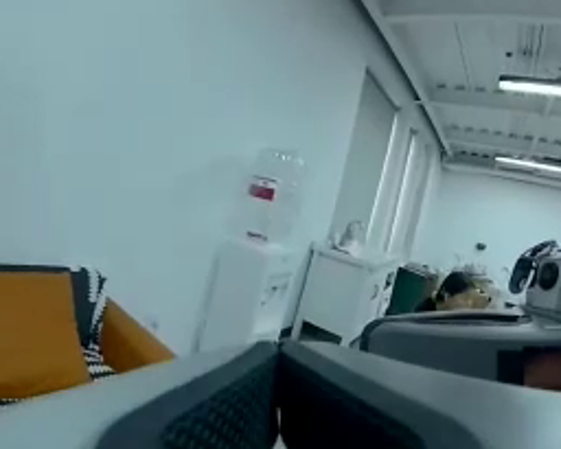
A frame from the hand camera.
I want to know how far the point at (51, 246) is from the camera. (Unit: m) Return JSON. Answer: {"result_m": 1.1}
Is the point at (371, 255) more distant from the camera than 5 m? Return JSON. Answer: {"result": false}
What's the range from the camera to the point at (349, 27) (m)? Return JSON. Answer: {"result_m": 2.3}
